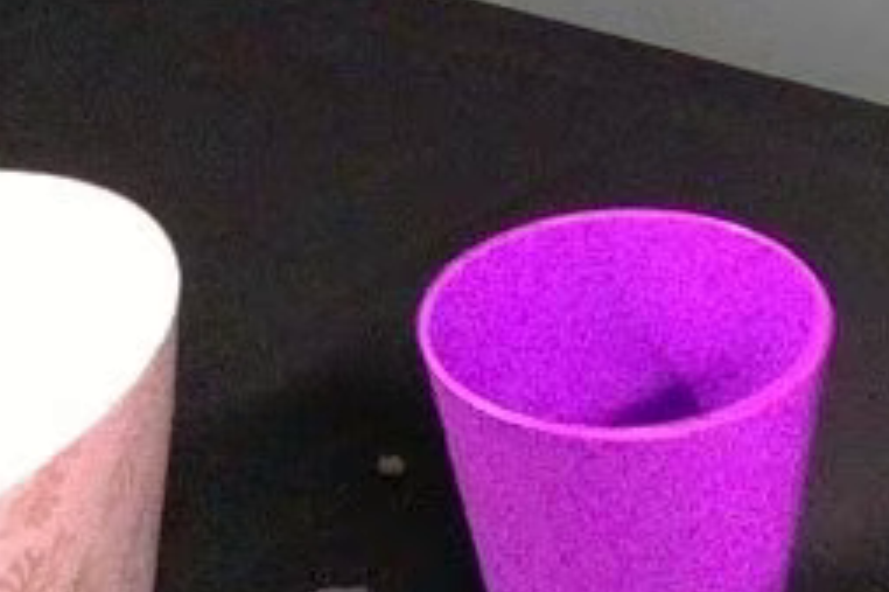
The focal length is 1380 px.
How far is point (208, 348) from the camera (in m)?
0.371
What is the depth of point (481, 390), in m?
0.242
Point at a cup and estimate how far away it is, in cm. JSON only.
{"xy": [621, 362], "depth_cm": 25.8}
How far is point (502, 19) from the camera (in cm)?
56.4
